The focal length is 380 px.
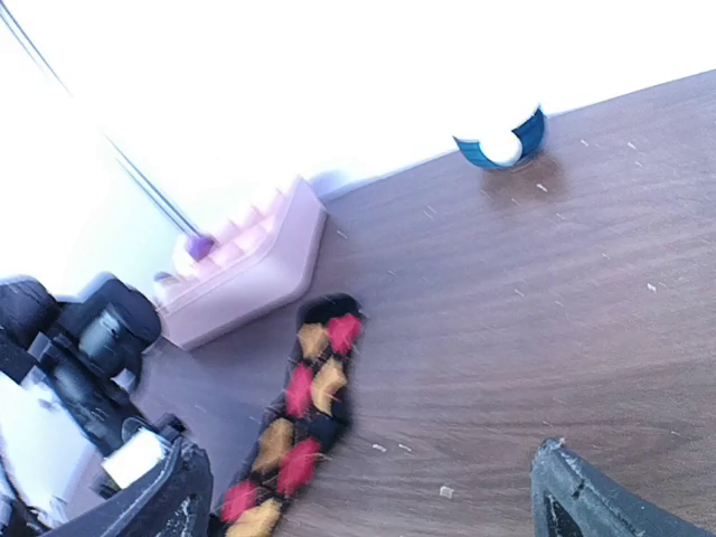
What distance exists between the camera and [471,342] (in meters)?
0.277

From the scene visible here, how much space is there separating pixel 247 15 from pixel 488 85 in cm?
38.0

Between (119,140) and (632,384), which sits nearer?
(632,384)

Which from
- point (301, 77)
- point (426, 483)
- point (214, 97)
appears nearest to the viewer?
point (426, 483)

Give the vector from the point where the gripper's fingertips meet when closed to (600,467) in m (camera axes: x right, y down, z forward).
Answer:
(0.129, 0.056, 0.068)

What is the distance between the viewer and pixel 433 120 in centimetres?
53.3

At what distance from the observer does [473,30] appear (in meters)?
0.415

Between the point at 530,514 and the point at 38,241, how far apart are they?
0.911 metres

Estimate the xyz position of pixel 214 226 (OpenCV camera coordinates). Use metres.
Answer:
(-0.284, -0.075, 0.682)

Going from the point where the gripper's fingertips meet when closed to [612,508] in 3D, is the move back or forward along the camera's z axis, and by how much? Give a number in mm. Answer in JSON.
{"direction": "back", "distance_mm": 39}

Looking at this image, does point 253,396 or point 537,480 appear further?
point 253,396

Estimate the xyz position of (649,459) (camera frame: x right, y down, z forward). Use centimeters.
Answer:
(15.3, 10.3, 14.5)

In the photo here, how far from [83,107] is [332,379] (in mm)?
910

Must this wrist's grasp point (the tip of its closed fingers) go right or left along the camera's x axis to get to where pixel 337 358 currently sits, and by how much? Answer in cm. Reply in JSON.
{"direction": "left", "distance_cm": 2.6}

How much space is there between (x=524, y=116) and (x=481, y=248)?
0.145m

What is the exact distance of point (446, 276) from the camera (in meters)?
0.345

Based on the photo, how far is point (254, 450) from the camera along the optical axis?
0.322 metres

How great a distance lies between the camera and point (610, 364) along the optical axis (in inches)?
7.79

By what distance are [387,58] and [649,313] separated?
458 mm

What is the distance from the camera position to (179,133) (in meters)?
0.709

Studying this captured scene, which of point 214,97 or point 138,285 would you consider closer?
point 214,97

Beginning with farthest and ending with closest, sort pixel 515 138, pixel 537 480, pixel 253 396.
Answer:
pixel 253 396, pixel 515 138, pixel 537 480

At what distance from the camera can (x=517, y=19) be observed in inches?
15.09

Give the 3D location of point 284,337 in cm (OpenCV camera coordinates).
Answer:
(-9.1, 8.2, 42.8)

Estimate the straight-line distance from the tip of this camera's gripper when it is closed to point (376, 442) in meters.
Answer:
0.186

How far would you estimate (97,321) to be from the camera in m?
0.234

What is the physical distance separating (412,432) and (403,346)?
0.082 m
